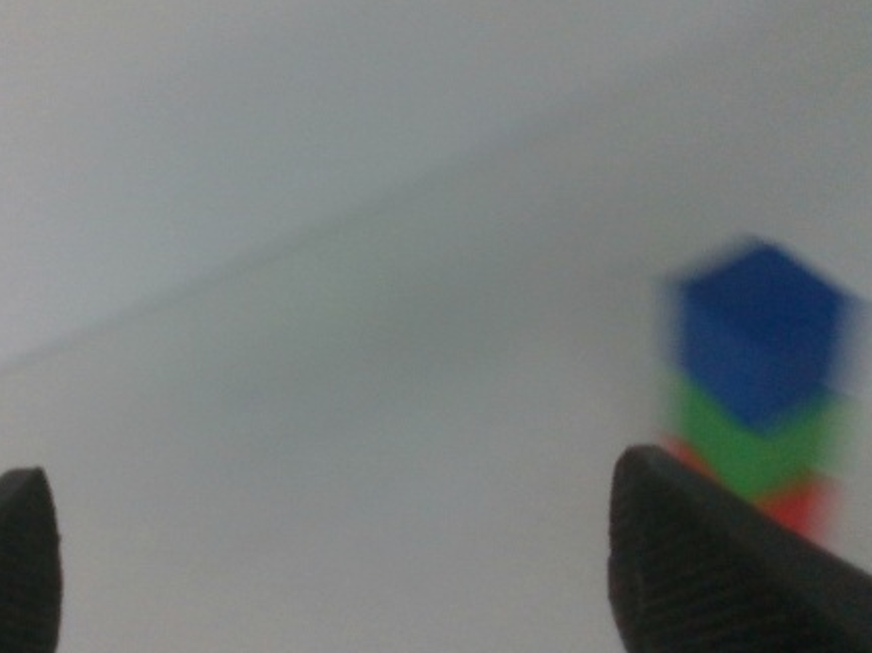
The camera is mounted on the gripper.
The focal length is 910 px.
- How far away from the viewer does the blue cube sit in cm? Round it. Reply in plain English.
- The blue cube has a depth from the camera of 35 centimeters.
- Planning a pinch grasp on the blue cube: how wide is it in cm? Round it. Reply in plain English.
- To fit around the blue cube, the fingers should spread 7 centimeters.
